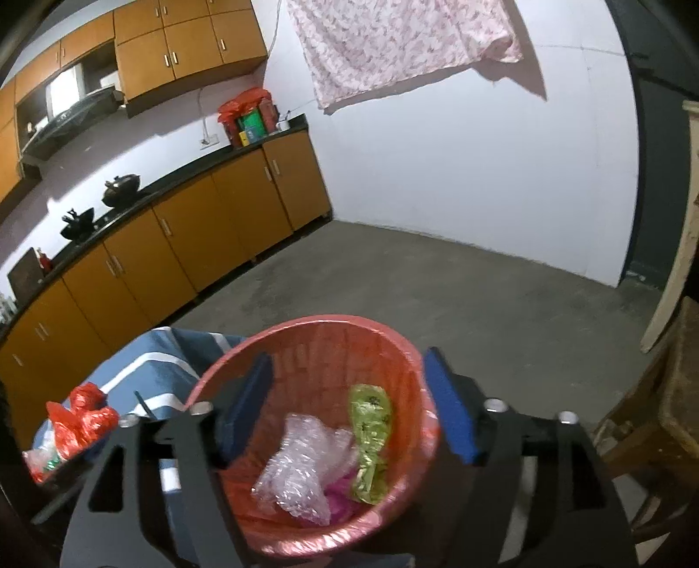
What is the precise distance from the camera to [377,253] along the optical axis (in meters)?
1.464

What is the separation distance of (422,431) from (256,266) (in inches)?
68.78

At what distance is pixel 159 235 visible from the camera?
127.5cm

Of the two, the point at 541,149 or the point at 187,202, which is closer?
the point at 541,149

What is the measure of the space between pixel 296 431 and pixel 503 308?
2.772ft

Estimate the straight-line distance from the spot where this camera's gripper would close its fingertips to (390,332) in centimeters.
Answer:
16.1

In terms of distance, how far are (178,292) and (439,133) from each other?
169.5 cm

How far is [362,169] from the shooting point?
5.026 feet

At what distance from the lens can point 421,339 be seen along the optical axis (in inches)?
35.05

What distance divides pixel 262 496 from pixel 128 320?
1.614 metres

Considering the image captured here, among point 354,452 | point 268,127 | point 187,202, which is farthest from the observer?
point 268,127

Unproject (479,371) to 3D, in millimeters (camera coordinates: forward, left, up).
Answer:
(708, -391, -263)

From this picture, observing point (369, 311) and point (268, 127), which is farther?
point (268, 127)

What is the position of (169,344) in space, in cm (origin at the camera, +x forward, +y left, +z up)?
(43.3, 35.1, -11.8)

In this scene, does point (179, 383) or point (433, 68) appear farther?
point (433, 68)

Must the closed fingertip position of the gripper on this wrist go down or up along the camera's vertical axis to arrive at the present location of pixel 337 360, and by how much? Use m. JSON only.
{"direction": "down", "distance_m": 0.067}

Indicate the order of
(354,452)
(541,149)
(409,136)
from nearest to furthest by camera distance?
(354,452), (541,149), (409,136)

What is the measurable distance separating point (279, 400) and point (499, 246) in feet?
3.858

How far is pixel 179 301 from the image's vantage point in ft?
4.797

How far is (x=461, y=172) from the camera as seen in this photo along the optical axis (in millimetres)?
1068

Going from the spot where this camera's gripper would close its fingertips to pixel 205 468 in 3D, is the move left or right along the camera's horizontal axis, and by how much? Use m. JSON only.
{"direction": "left", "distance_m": 0.038}

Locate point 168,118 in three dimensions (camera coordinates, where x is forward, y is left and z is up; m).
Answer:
(1.429, 1.383, 1.266)

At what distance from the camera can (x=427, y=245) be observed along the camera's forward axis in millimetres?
1390

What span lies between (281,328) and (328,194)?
1.760m

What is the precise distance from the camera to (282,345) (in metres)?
0.347

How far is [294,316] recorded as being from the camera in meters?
1.210

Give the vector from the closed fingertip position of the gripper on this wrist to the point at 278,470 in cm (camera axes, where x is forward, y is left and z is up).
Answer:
(13.0, 8.6, -18.9)
